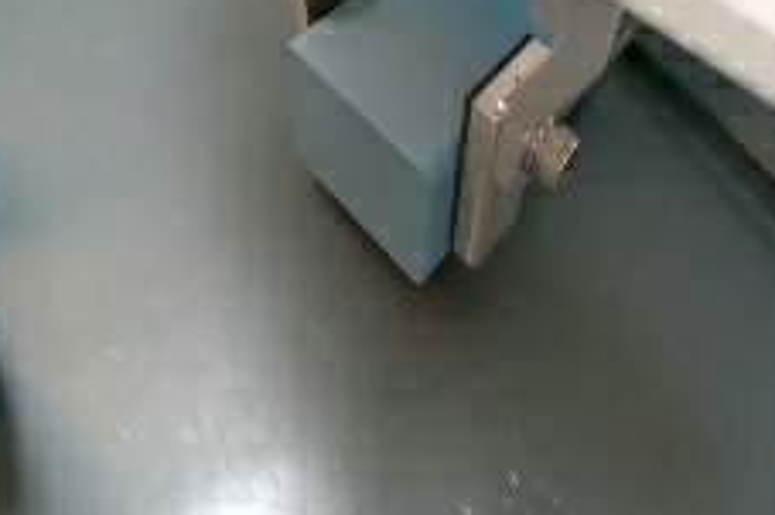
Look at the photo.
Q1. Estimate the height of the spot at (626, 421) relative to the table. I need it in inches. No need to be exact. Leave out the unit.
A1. 0

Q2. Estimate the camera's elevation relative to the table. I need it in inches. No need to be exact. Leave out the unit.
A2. 5

